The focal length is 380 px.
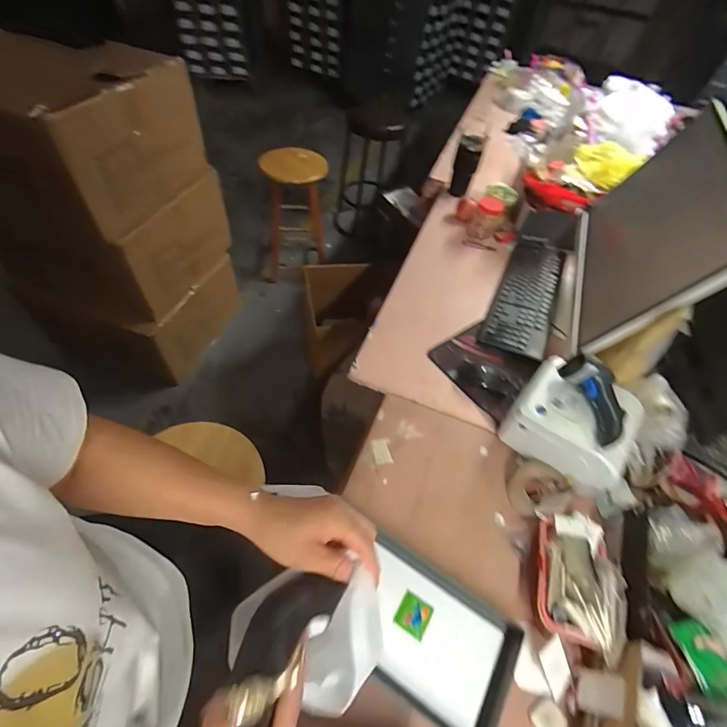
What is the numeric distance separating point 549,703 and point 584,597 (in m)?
0.147

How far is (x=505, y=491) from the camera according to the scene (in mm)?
716

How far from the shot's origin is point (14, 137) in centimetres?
82.9

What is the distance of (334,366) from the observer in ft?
4.582

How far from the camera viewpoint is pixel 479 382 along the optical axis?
830mm

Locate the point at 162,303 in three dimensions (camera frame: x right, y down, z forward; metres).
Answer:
(-0.667, -0.200, 1.271)

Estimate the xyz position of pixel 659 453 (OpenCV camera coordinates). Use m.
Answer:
(0.587, 0.178, 0.761)

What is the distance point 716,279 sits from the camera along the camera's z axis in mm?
563

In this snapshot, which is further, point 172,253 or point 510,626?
point 172,253

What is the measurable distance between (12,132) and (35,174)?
8.1 cm

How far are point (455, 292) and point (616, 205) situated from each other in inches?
17.69

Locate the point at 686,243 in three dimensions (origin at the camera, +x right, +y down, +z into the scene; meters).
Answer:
(0.554, -0.206, 0.659)

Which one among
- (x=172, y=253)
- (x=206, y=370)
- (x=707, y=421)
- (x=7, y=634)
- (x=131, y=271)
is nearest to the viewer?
(x=7, y=634)

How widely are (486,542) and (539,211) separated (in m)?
0.919

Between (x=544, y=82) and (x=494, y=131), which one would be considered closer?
(x=494, y=131)

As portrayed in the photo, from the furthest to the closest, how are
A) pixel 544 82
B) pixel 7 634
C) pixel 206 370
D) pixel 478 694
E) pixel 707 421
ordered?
pixel 544 82 > pixel 206 370 > pixel 707 421 > pixel 478 694 > pixel 7 634

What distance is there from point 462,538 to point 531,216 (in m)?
0.922

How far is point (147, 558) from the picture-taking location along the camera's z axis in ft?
1.495

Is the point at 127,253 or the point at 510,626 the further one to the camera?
the point at 127,253

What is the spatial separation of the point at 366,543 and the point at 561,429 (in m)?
0.443

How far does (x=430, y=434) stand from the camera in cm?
77.2

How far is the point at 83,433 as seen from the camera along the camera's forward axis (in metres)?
0.338

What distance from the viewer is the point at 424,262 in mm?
1076
